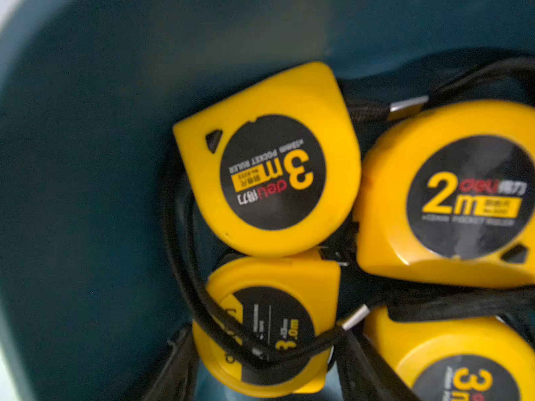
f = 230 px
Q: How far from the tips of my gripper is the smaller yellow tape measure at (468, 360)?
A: 2.8 inches
